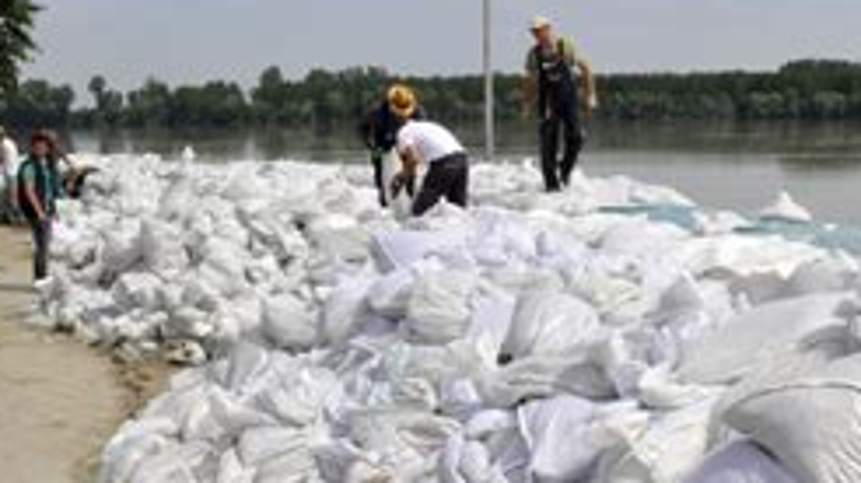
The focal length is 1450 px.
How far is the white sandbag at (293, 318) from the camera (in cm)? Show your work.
Edges: (261, 322), (319, 322)
True size ≈ 28.5 cm
Size in pixels = 319 - 261 = 58 px
Distance from the camera = focal length * true size / size in pixels = 1450 * 28.5 / 58 = 712.5 cm
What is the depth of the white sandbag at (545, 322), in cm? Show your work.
Edges: (505, 334), (600, 321)
True size ≈ 35.2 cm
Size in pixels = sqrt((600 - 505)^2 + (334 - 321)^2) = 96 px
Distance from the camera = focal length * true size / size in pixels = 1450 * 35.2 / 96 = 531.7 cm
